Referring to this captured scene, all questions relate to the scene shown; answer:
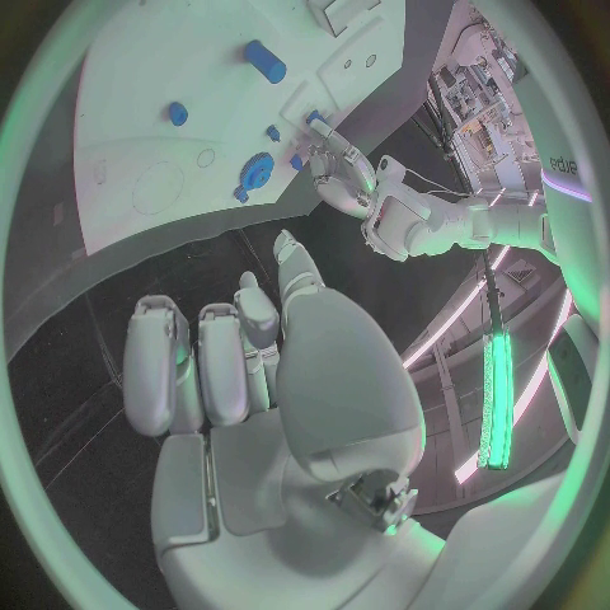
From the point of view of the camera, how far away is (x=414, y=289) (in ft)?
3.42

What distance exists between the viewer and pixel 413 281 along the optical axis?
1.03m

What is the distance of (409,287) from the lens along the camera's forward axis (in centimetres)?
104.2

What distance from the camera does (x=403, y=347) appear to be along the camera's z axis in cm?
114.3

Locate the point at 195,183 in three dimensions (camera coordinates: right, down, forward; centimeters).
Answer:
(-13.4, -12.5, 17.6)

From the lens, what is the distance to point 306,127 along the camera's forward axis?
0.22 meters

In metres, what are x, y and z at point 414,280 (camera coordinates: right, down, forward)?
(0.805, -0.136, 1.027)

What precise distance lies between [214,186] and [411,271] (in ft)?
3.93

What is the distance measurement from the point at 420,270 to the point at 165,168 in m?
1.32

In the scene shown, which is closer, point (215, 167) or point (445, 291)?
point (215, 167)

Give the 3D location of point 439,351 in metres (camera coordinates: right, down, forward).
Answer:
(2.126, 0.569, 2.052)

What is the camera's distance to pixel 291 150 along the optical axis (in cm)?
27.2

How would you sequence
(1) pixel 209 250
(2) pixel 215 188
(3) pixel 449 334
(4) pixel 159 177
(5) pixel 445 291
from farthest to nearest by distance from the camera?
(3) pixel 449 334 > (5) pixel 445 291 > (1) pixel 209 250 > (2) pixel 215 188 > (4) pixel 159 177

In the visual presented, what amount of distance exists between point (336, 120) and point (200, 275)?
736 millimetres

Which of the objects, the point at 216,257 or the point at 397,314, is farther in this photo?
the point at 397,314

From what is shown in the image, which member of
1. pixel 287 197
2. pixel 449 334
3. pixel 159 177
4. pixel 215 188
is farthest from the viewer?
pixel 449 334

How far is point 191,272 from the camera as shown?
0.70 meters

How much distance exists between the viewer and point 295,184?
1.371ft

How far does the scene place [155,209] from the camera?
0.498 feet

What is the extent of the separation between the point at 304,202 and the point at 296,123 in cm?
42.4

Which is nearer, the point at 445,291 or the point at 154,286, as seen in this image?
the point at 154,286

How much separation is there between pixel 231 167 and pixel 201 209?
7.2 cm

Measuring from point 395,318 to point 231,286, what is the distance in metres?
1.07
